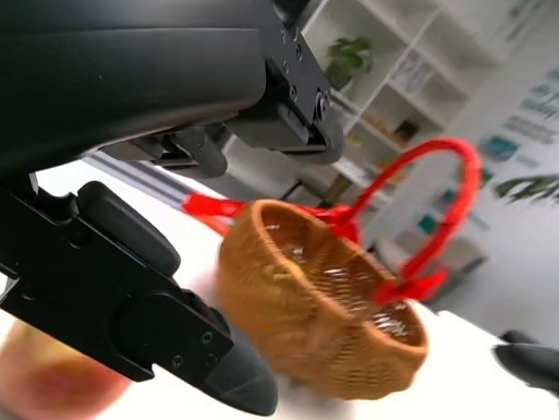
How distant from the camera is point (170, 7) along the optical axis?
0.229 ft

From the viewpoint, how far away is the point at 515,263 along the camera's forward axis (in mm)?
2887

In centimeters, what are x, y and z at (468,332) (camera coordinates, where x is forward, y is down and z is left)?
(79.5, 22.3, -34.3)

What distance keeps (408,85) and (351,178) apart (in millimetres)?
1574

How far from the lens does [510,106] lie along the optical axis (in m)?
3.49

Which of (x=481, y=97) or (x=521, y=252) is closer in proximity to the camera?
(x=521, y=252)

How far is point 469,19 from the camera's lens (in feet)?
11.69

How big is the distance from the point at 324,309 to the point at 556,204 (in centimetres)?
310.6

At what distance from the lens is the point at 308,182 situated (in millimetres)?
3323

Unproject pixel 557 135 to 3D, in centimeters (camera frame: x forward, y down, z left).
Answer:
(306.1, -51.5, -192.9)

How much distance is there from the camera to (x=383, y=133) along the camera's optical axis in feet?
12.79

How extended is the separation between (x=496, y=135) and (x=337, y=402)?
361.9 centimetres

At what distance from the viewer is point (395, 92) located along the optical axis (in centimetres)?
393.2

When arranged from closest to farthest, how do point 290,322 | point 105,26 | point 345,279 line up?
point 105,26 < point 290,322 < point 345,279

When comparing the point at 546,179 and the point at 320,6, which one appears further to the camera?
the point at 320,6

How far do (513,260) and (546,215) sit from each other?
0.35 meters

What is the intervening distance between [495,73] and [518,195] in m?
2.16

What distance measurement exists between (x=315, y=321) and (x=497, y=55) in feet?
13.60

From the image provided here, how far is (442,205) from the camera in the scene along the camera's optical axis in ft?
11.80

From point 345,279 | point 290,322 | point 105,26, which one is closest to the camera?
point 105,26

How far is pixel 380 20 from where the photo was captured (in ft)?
11.96

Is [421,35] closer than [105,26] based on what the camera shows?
No

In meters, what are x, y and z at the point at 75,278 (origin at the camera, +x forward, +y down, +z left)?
(0.083, 0.013, 0.040)
